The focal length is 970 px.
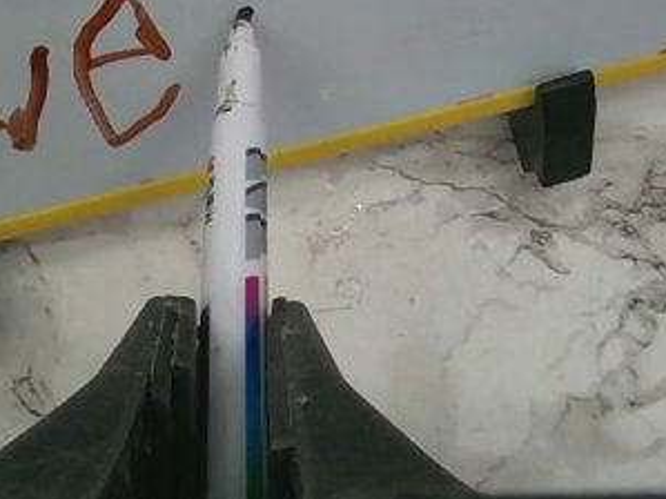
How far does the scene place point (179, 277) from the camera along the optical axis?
0.247 m

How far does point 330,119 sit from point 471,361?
0.076 meters

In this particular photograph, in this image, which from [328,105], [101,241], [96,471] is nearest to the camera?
[96,471]

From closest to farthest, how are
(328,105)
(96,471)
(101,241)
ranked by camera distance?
(96,471)
(328,105)
(101,241)

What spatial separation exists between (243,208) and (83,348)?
0.110 metres

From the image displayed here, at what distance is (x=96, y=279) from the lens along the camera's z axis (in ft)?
0.807

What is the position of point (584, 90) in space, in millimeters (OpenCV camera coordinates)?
(57, -37, 223)

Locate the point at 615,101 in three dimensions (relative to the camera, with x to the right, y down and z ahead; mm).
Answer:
(75, -40, 261)

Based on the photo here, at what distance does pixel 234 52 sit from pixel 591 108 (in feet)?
0.301

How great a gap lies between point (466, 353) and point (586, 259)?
0.040 m

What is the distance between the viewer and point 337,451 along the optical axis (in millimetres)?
89

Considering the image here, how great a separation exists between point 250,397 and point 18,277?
5.47 inches

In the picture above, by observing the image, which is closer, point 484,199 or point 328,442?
point 328,442

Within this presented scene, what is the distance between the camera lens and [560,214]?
25.7 centimetres

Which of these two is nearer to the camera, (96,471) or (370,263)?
(96,471)

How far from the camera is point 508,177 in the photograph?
257mm

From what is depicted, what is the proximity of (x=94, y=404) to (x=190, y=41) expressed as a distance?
0.362 feet

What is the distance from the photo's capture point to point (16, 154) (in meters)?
0.204

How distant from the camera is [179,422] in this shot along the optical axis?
0.342 ft

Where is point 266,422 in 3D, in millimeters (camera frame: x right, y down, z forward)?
(-9, 22, 123)

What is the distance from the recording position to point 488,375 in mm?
253

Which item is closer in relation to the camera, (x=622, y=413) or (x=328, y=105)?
(x=328, y=105)

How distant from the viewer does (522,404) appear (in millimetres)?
254
